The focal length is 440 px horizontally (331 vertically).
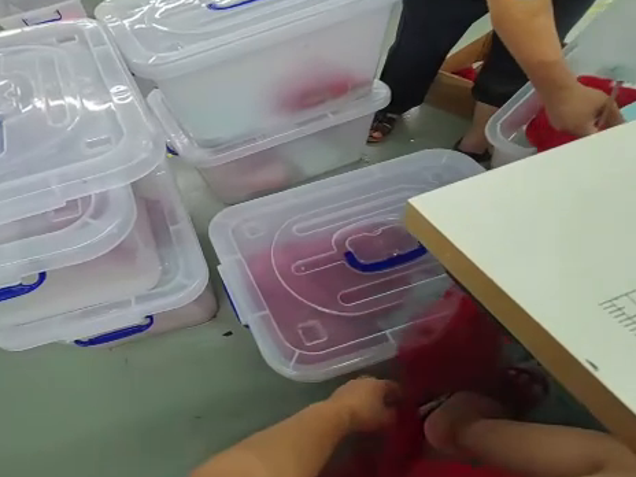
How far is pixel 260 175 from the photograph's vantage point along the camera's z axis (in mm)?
1279

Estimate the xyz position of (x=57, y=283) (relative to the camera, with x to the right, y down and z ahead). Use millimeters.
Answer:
(-427, 103, 686)

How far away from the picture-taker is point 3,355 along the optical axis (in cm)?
104.9

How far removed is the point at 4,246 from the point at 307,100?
739 mm

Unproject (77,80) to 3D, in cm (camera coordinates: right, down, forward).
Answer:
(-35.8, -31.2, 56.2)

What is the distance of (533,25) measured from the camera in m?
0.569

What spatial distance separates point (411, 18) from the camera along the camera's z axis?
88.0cm

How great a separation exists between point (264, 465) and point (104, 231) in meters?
0.309

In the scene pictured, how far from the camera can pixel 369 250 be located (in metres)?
0.820

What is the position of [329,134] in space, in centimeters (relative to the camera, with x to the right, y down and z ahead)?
(3.3, -37.3, 116.5)

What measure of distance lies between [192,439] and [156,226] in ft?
1.600

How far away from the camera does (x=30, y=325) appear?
0.722m

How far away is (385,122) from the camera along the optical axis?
1.406m

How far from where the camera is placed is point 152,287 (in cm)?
74.9

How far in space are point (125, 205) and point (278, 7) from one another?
57.8 cm

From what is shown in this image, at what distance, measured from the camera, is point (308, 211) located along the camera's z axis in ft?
2.765
